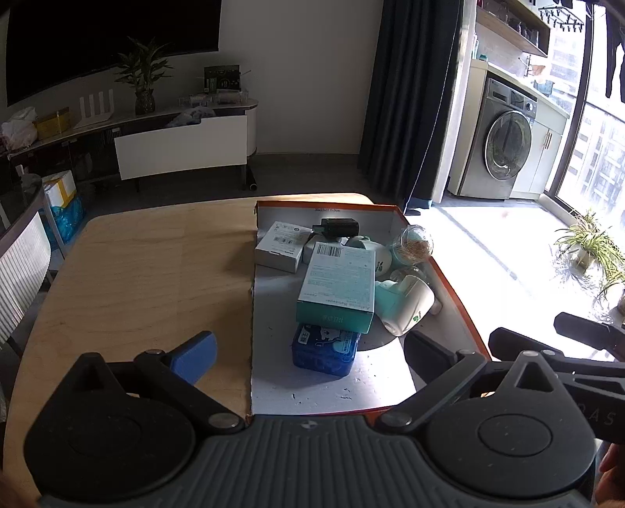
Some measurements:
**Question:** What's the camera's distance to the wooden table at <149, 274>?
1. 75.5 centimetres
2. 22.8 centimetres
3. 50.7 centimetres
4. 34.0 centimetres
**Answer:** 4.

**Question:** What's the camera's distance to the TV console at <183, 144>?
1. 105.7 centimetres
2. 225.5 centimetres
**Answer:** 1.

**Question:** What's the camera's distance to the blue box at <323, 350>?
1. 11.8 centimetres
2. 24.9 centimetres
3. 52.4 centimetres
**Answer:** 2.

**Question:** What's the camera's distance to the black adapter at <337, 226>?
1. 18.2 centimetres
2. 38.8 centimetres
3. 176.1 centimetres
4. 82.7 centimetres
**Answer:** 2.

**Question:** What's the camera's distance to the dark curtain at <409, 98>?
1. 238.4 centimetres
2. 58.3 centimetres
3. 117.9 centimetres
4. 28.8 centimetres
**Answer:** 3.

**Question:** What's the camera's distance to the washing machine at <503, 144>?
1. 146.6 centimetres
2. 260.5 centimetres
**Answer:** 1.

